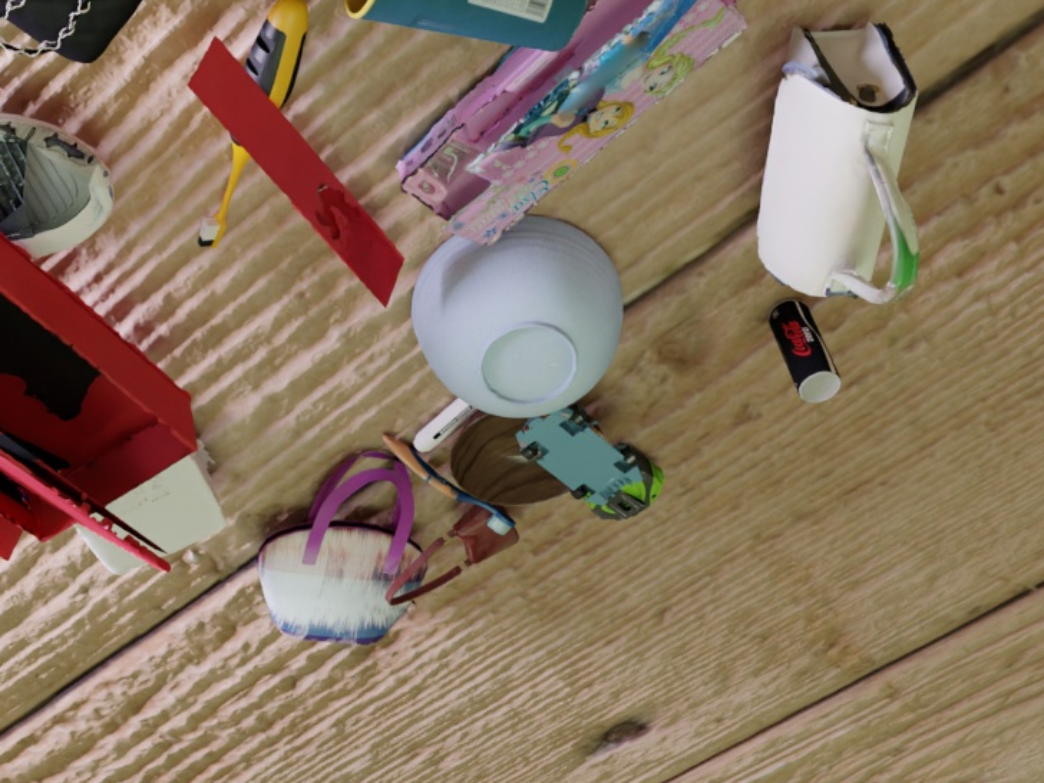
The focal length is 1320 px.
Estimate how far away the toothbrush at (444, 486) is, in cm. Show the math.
Opposite edges: (383, 436), (513, 532)
Real size across the view ≈ 12.7 cm
Size in the image = √((513 − 383)² + (532 − 436)²) = 162 px
Distance from the camera = focal length × real size / size in the image = 1320 × 12.7 / 162 = 103.5 cm
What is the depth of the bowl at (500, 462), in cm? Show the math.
Opposite edges: (461, 485), (566, 486)
Real size across the view ≈ 8.2 cm
Size in the image = √((566 − 461)² + (486 − 485)²) = 105 px
Distance from the camera = focal length × real size / size in the image = 1320 × 8.2 / 105 = 103.1 cm
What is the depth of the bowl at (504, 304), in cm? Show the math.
Opposite edges: (411, 316), (623, 316)
Real size across the view ≈ 14.5 cm
Size in the image = 623 − 411 = 212 px
Distance from the camera = focal length × real size / size in the image = 1320 × 14.5 / 212 = 90.3 cm
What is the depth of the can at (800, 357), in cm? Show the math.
Opposite edges: (782, 301), (825, 401)
Real size across the view ≈ 8.0 cm
Size in the image = √((825 − 782)² + (401 − 301)²) = 109 px
Distance from the camera = focal length × real size / size in the image = 1320 × 8.0 / 109 = 96.9 cm
